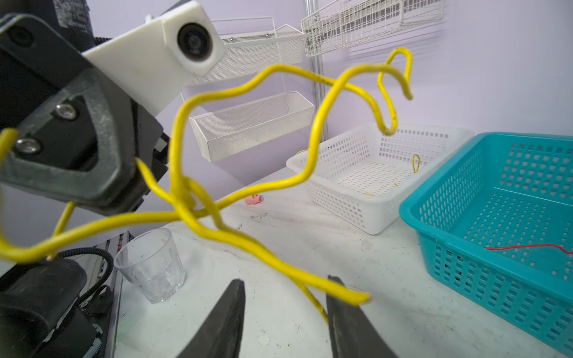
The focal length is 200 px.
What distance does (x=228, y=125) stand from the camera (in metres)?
0.60

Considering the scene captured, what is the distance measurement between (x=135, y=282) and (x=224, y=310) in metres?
0.34

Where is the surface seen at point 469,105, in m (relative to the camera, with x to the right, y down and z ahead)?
(0.411, -0.139, 0.441)

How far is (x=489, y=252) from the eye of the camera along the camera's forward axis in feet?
0.62

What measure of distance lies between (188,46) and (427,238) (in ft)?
1.00

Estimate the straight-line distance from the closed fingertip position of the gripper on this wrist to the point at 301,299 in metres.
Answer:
0.24

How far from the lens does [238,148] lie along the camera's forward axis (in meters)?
0.52

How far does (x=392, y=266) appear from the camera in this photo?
31.5 centimetres

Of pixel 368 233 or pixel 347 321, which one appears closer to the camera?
pixel 347 321

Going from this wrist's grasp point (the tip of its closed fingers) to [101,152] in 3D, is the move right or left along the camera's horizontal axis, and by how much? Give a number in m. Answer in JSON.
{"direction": "left", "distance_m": 0.072}

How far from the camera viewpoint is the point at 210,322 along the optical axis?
0.221 ft

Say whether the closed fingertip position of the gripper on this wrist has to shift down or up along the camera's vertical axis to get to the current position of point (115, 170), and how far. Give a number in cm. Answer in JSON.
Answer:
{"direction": "up", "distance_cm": 5.1}

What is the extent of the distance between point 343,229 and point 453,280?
0.583 ft

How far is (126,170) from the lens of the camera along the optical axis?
0.249 ft

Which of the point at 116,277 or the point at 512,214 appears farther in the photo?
the point at 116,277

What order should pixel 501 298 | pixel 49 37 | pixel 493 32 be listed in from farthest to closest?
pixel 493 32 > pixel 501 298 > pixel 49 37

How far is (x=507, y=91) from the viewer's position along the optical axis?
1.272 feet

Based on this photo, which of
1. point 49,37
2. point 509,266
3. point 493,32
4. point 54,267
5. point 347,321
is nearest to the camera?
point 347,321

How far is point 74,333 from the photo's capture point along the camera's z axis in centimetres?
25.2

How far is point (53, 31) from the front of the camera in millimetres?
95

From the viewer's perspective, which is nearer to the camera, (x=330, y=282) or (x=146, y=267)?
(x=330, y=282)

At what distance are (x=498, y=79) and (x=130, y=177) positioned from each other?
600 mm

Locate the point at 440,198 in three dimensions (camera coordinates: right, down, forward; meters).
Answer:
(0.247, 0.037, 0.314)

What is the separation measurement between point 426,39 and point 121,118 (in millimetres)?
611

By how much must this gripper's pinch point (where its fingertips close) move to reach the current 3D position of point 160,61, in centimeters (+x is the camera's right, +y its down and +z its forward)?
(-7.9, -11.9, 3.8)

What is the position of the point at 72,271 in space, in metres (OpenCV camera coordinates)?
(-0.270, 0.118, 0.259)

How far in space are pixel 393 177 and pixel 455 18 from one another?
1.095ft
